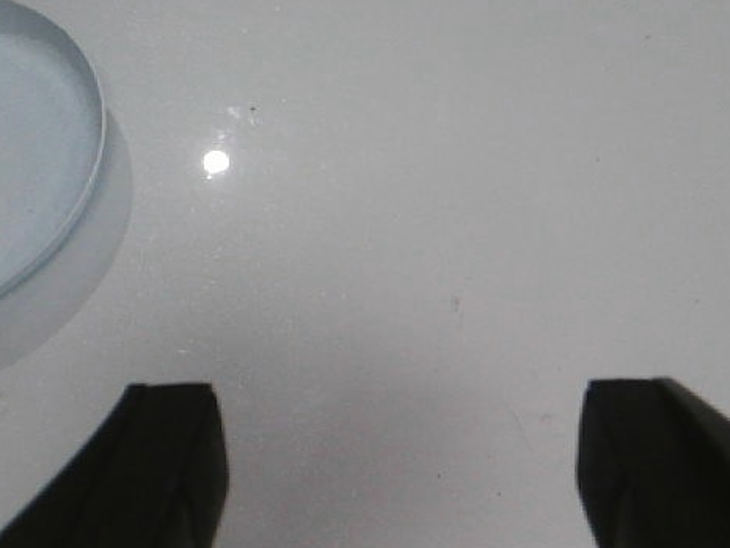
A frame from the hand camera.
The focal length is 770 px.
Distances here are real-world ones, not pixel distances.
How far apart, point to point, are the spot at (570, 211) and the spot at (699, 113)? Answer: 0.091 metres
the depth at the spot at (699, 113)? Answer: 0.387 metres
How much farther away does the spot at (162, 284) sit than the spot at (176, 539)? Answer: 0.264 metres
